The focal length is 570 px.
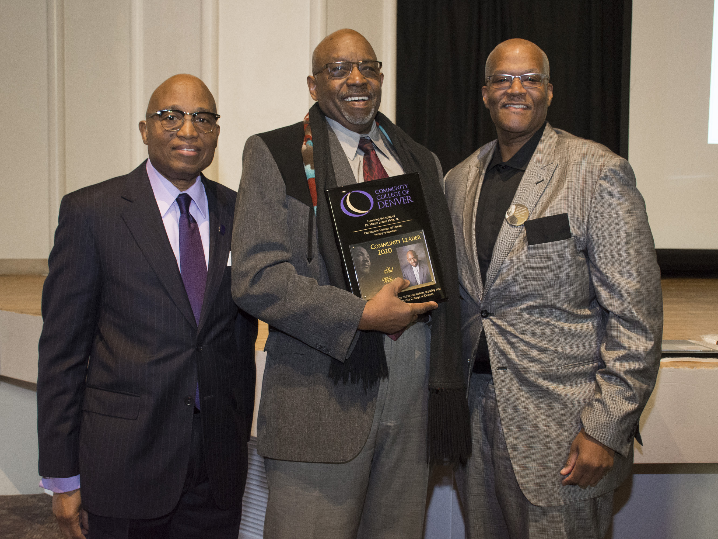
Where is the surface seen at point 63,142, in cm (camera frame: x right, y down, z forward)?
(-228, -98, 442)

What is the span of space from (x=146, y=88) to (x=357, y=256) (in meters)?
3.41

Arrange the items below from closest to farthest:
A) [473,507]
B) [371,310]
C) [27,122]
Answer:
[371,310] → [473,507] → [27,122]

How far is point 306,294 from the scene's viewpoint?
127 centimetres

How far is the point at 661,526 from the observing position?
7.55 ft

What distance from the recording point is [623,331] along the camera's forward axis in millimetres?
1366

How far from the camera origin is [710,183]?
4.59 metres

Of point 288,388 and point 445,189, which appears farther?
point 445,189

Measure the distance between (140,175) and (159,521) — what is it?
0.89m

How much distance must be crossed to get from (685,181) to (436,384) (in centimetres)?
415

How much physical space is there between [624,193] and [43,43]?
451 cm

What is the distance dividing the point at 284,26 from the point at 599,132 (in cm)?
275

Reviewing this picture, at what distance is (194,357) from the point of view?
1.40 m

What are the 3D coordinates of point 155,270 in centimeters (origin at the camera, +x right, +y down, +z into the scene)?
(-49, 0, 137)

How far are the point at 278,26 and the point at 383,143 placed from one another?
2.58m

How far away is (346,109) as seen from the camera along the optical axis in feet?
4.84

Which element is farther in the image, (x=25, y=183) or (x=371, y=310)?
(x=25, y=183)

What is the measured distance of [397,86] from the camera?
4688 mm

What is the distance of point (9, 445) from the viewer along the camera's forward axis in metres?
3.61

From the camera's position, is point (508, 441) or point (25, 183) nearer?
point (508, 441)

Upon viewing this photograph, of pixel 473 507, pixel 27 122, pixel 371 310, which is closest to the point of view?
pixel 371 310

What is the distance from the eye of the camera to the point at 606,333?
142cm

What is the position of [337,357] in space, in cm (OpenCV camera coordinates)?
(-5, 20, 129)
